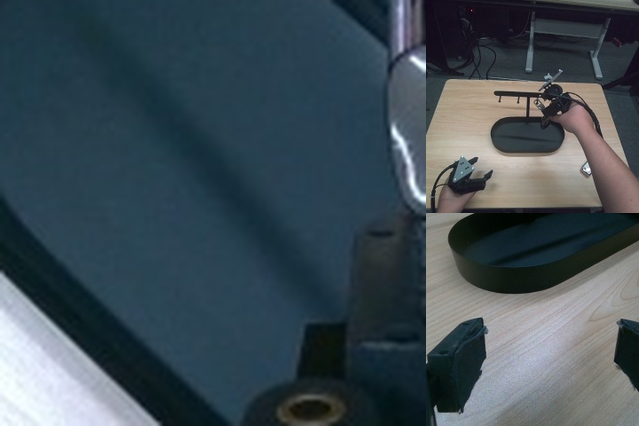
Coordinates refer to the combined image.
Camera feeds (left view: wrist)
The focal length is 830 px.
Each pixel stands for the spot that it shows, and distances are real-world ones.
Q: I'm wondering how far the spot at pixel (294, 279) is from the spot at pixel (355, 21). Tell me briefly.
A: approx 0.094 m
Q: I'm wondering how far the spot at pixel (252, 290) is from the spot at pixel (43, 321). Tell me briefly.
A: approx 0.070 m
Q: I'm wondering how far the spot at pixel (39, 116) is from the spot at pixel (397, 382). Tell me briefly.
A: approx 0.247 m
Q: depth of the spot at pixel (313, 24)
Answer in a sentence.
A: The depth is 0.295 m.
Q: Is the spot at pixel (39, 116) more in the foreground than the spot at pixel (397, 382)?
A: No.
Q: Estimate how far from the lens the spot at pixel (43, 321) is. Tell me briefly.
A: Approximately 0.294 m.
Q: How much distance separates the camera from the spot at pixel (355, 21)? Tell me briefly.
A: 0.293 m from the camera.
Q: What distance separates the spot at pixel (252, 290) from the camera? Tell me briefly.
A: Depth: 0.283 m.
